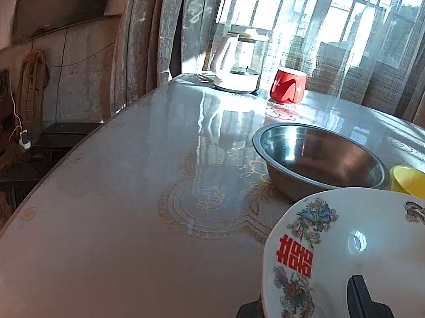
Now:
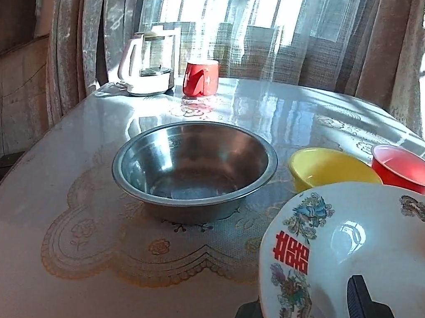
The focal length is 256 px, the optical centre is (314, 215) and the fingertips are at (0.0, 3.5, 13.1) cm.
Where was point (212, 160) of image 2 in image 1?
[328, 162]
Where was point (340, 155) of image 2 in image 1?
[421, 174]
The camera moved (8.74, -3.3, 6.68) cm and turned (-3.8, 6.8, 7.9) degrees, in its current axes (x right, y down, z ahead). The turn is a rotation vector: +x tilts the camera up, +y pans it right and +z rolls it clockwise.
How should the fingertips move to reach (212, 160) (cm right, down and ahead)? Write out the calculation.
Match in image 1: (328, 162)
Lens distortion: too large to triangulate
Depth ≈ 29.3 cm
Right of the camera ≈ -12.6 cm
Down from the camera ≈ -6.8 cm
From the fingertips = (right, down, depth) - fingertips = (-12.6, -6.8, 29.3) - (0.0, 3.5, 13.1) = (-12.6, -10.3, 16.2) cm
Would closing now pinch that exact spot? no
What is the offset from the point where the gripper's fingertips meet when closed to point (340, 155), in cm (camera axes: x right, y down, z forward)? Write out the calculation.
Match in image 1: (421, 174)
Lens distortion: too large to triangulate
Depth ≈ 34.2 cm
Right of the camera ≈ 3.6 cm
Down from the camera ≈ -8.1 cm
From the fingertips = (right, down, depth) - fingertips = (3.6, -8.1, 34.2) - (0.0, 3.5, 13.1) = (3.6, -11.6, 21.1) cm
Would closing now pinch that exact spot? no
